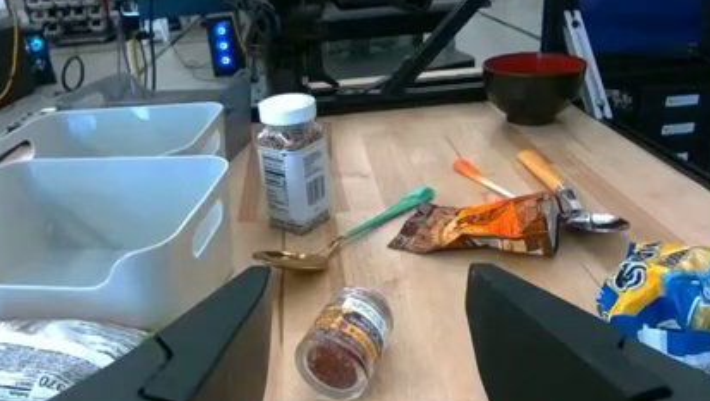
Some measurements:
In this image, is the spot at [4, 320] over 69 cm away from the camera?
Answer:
no
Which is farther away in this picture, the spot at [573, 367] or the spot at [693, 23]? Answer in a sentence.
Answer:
Looking at the spot at [573, 367] and the spot at [693, 23], the one further back is the spot at [693, 23].
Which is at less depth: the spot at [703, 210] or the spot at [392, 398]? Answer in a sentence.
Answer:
Between the spot at [703, 210] and the spot at [392, 398], the one more in the foreground is the spot at [392, 398].
